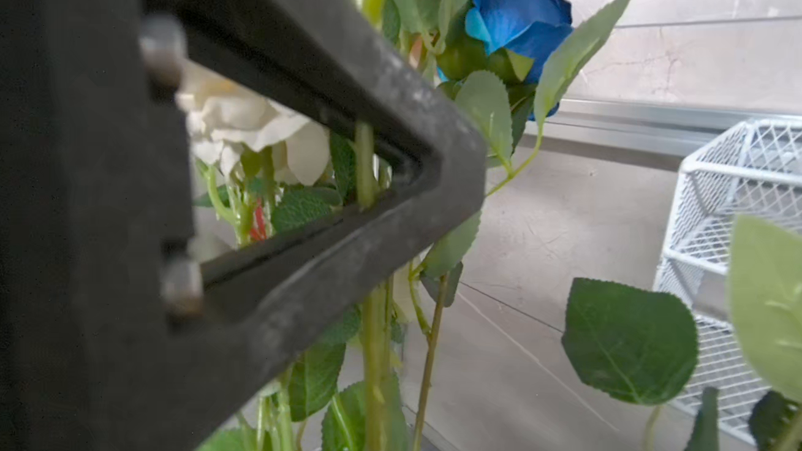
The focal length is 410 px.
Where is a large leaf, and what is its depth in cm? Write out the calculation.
Position in the image: (631, 338)
Endpoints: (565, 331), (697, 357)
Size in the image = √((697 - 565)² + (357 - 331)²) = 135 px
Real size ≈ 4.3 cm
Distance from the camera = focal length · real size / size in the image = 410 · 4.3 / 135 = 13.1 cm
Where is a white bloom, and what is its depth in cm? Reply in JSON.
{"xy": [247, 127], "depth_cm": 11.3}
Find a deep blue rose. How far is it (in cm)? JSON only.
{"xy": [517, 16], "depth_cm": 16.4}
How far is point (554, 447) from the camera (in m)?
0.453
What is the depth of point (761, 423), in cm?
11.3
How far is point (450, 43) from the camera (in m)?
0.169
